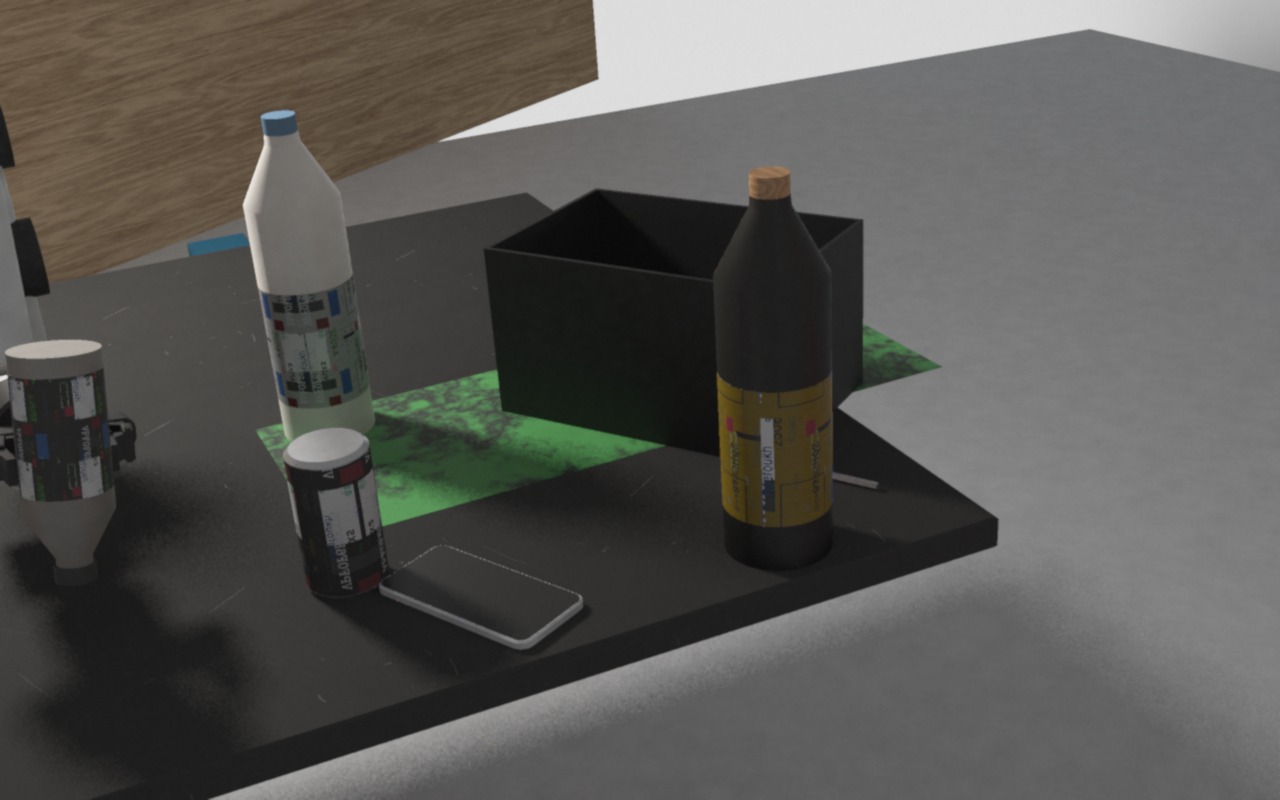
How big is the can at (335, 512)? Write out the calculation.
True size ≈ 13.4 cm
Endpoints: (322, 429), (350, 597)
Size in the image = √((350 − 322)² + (597 − 429)²) = 170 px
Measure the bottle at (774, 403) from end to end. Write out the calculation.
True size ≈ 31.7 cm
Endpoints: (768, 166), (779, 570)
Size in the image = √((779 − 768)² + (570 − 166)²) = 404 px
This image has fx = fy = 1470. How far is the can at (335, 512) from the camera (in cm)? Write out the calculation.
Depth = focal length × true size ÷ size in the image = 1470 × 13.4 ÷ 170 = 115.9 cm
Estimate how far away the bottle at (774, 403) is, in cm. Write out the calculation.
Depth = focal length × true size ÷ size in the image = 1470 × 31.7 ÷ 404 = 115.3 cm
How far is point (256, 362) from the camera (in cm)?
160.8
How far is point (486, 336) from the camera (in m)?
1.636
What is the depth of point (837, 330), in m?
1.384
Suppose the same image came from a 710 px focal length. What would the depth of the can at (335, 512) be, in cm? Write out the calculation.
Depth = focal length × true size ÷ size in the image = 710 × 13.4 ÷ 170 = 56.0 cm
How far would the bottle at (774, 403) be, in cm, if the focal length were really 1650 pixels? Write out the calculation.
Depth = focal length × true size ÷ size in the image = 1650 × 31.7 ÷ 404 = 129.5 cm
